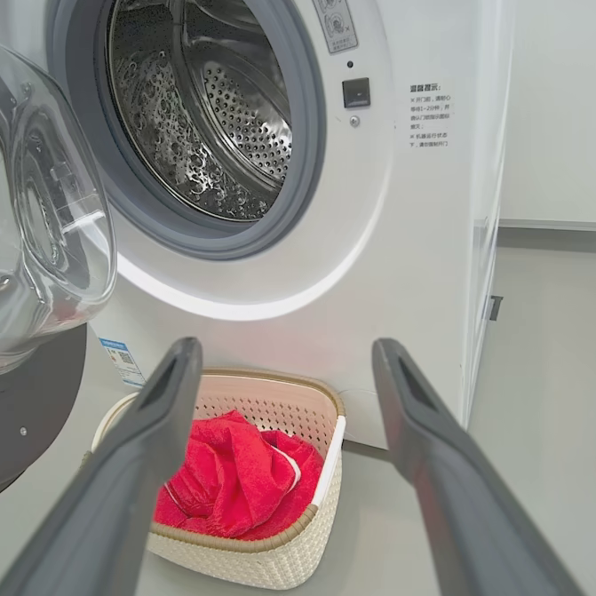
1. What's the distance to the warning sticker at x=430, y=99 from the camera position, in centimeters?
The depth is 34.9 centimeters.
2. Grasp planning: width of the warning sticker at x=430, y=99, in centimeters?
It measures about 3.5 centimeters.
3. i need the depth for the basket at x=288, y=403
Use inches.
25.1 inches from the camera.
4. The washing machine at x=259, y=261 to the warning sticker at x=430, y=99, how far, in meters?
Approximately 0.268 meters.
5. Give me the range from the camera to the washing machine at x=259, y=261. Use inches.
That's 21.9 inches.
